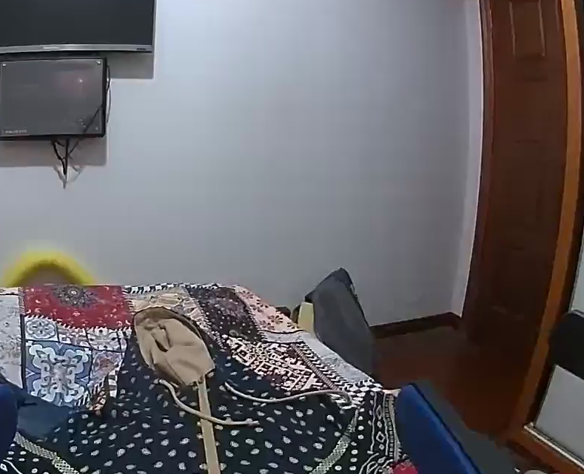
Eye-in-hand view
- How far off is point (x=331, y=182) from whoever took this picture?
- The distance between the lens and point (x=331, y=182) is 1.92 m.
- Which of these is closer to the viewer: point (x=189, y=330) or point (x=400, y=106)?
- Between point (x=189, y=330) and point (x=400, y=106), the lens is nearest to point (x=189, y=330).
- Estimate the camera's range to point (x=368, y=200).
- Measured from the camera, point (x=368, y=200) is 2.03 m away.
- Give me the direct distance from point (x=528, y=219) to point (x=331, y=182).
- As the crow flies, point (x=528, y=219) to point (x=331, y=182) is 0.99 m.
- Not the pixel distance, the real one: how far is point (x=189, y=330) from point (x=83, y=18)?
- Going straight from point (x=189, y=330) to point (x=83, y=18) covers 1.15 m.
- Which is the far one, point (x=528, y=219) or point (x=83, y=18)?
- Of point (x=528, y=219) and point (x=83, y=18), the more remote from the camera is point (x=528, y=219).
